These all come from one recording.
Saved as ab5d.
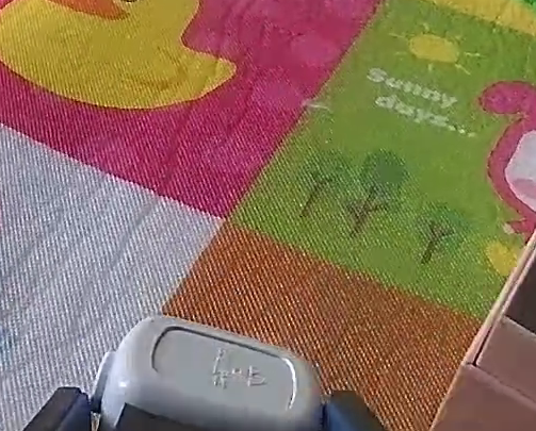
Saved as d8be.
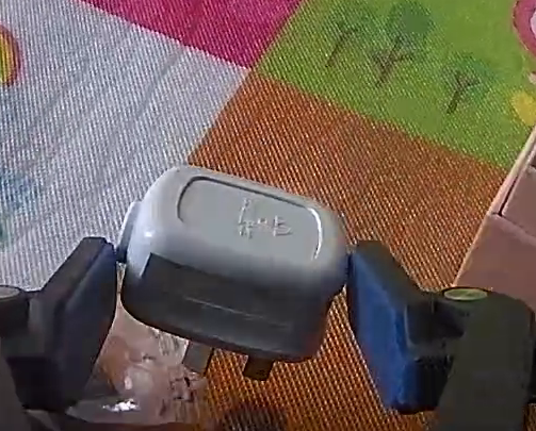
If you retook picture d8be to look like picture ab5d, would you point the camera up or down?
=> up
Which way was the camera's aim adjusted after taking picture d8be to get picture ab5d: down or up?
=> up
